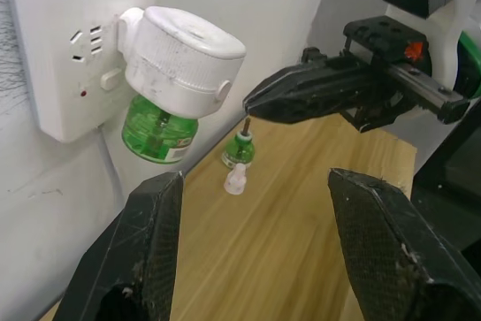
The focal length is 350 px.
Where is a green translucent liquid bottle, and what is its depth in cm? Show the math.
Location: (155, 131)
Edge pixels: (126, 120), (187, 147)
Span in pixels = √((187 - 126)² + (147 - 120)²) = 67 px
Physical span ≈ 3.8 cm
Depth = focal length · physical span / span in pixels = 350 · 3.8 / 67 = 19.9 cm
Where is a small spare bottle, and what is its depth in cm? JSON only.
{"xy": [239, 149], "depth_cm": 46.4}
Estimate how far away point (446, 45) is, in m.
0.186
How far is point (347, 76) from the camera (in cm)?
19.3
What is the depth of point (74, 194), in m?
0.278
